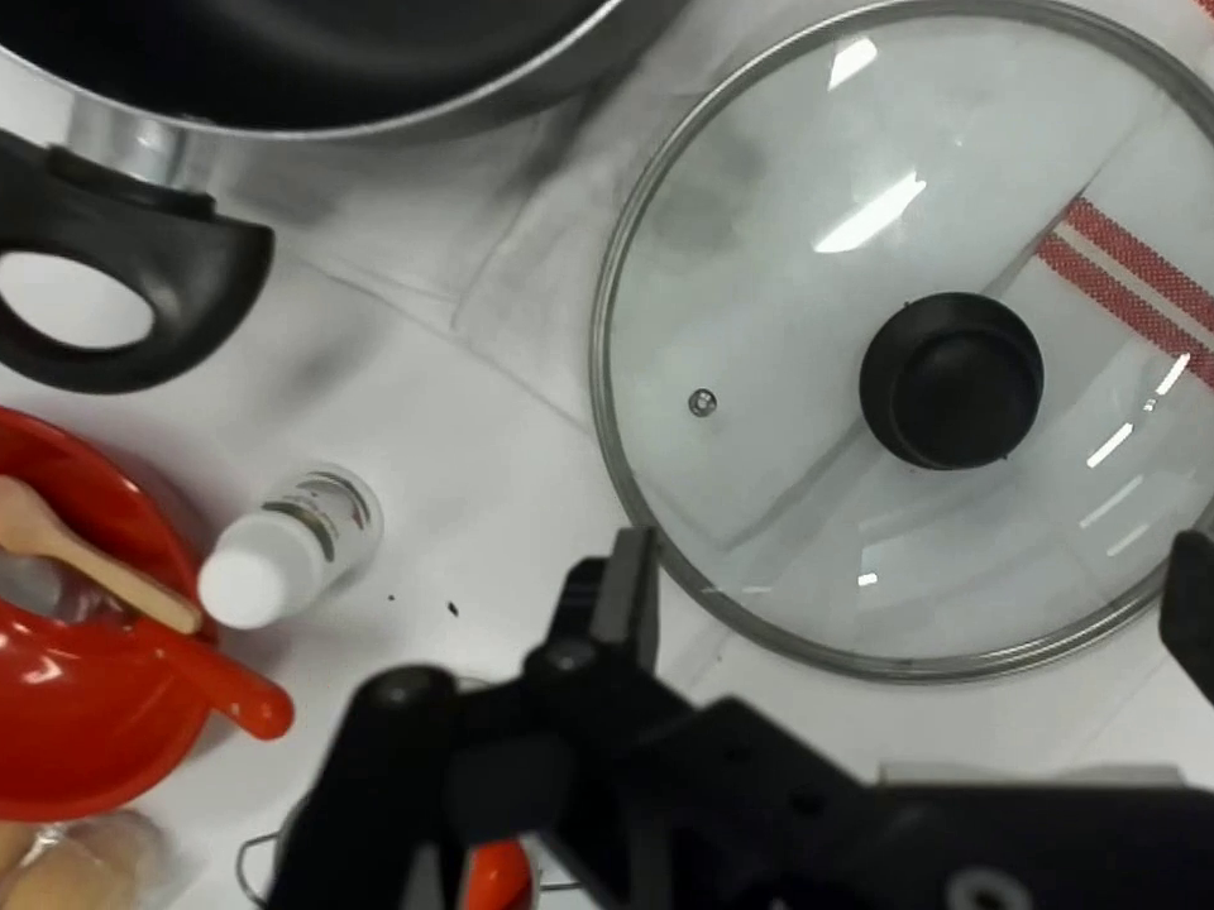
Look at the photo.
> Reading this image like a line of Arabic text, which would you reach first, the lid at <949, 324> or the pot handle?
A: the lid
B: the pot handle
A
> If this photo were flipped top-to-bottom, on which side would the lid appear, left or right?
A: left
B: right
B
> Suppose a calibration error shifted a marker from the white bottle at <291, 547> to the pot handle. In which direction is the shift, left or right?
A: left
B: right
A
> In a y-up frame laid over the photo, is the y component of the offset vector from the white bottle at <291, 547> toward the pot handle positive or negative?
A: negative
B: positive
B
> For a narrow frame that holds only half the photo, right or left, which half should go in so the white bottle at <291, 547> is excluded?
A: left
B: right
B
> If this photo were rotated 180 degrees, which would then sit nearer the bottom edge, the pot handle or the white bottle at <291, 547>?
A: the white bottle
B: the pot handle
B
